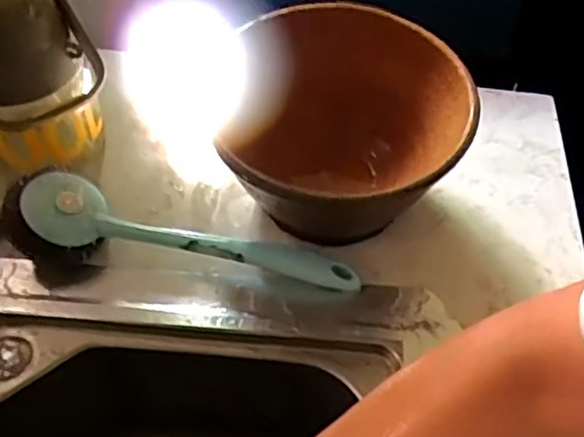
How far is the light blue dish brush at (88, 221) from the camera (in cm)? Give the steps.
Edges: (22, 185), (355, 292)
Real span across the view ~ 27.5 cm
Span in pixels = sqrt((355 - 22)**2 + (292 - 185)**2) = 350 px
Focal length ~ 670 px
Depth = focal length * real span / span in pixels = 670 * 27.5 / 350 = 52.6 cm
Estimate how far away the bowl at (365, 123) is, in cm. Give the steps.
Edges: (216, 137), (474, 137)
Real span across the view ~ 21.4 cm
Span in pixels = 474 - 216 = 258 px
Depth = focal length * real span / span in pixels = 670 * 21.4 / 258 = 55.6 cm
